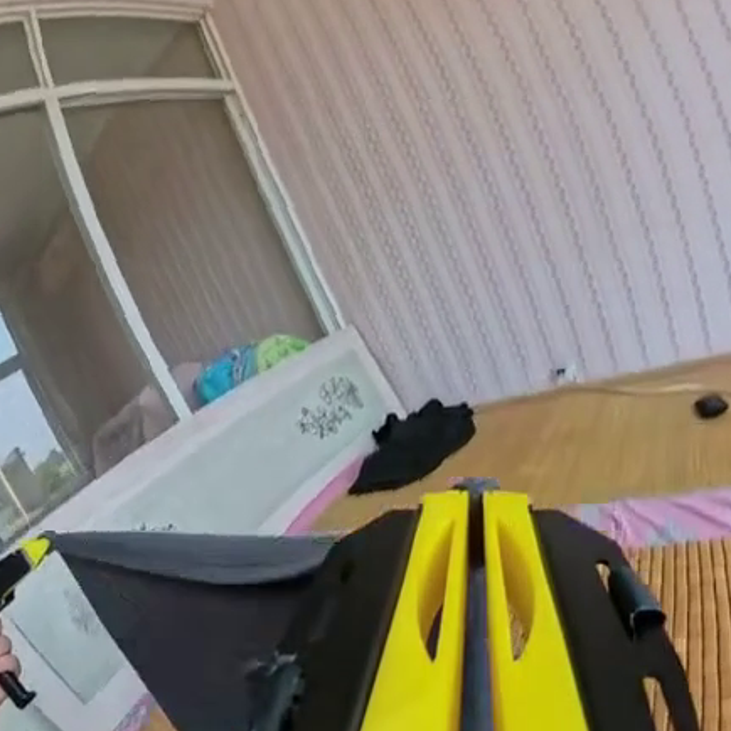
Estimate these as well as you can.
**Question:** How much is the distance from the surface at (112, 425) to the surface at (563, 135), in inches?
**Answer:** About 70.4 inches

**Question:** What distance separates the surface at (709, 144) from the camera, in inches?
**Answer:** About 48.1 inches

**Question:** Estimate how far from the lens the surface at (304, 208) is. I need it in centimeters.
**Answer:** About 214.9 centimeters

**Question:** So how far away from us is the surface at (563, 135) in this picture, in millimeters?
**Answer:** About 1481 millimeters

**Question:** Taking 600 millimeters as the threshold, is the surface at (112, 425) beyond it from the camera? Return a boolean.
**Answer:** True

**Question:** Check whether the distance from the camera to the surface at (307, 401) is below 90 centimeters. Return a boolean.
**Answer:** False

